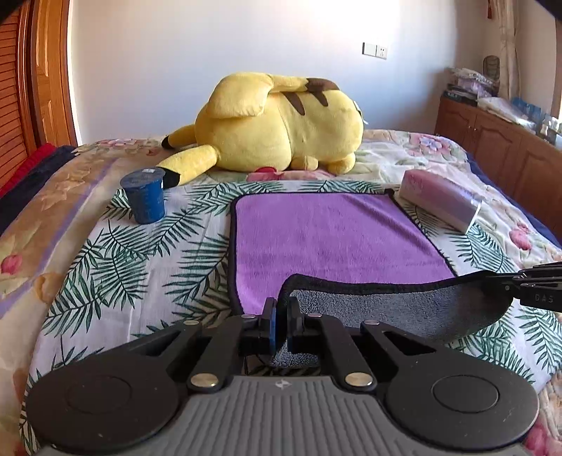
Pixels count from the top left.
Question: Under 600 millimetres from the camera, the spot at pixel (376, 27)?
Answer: no

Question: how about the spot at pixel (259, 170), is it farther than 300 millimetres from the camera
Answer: yes

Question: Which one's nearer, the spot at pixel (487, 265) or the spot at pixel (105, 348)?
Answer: the spot at pixel (105, 348)

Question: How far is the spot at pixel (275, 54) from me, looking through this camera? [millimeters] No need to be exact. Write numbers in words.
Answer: one thousand two hundred six millimetres

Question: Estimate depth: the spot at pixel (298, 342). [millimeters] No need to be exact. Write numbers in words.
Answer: ninety-eight millimetres

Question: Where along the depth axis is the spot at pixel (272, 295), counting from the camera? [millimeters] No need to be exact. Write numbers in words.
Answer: two hundred fifty-four millimetres

